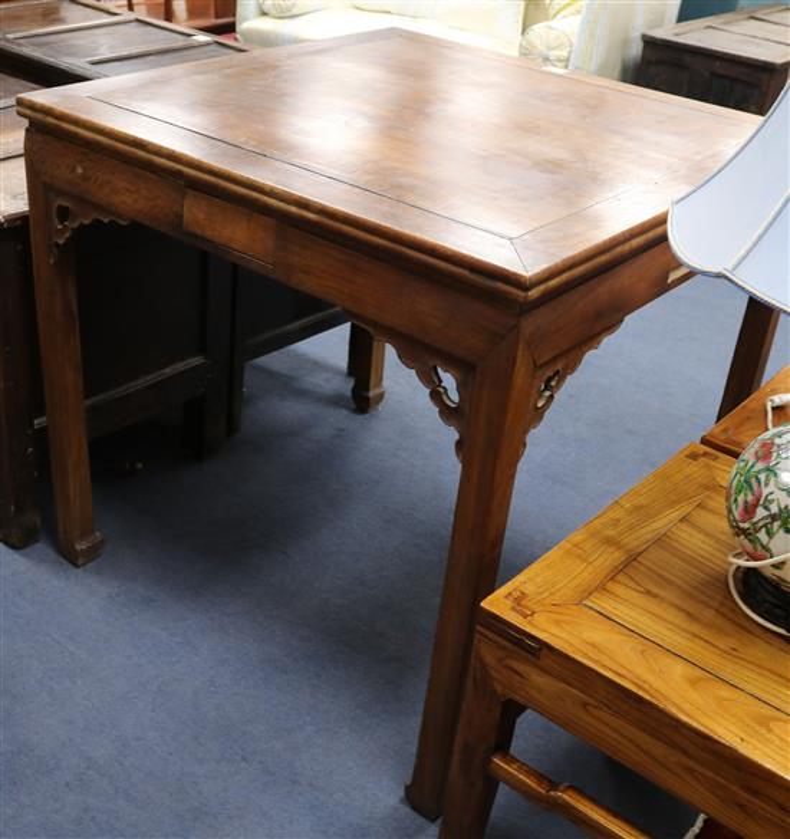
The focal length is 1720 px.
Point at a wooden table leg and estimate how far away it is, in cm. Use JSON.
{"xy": [471, 546], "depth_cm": 243.6}
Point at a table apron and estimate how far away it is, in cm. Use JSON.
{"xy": [276, 249], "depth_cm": 246.9}
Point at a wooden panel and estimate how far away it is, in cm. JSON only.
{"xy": [101, 40], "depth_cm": 385.8}
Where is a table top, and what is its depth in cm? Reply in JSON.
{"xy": [423, 145], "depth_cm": 264.7}
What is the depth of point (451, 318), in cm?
231.2
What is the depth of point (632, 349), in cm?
435.3
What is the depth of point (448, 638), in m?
2.534
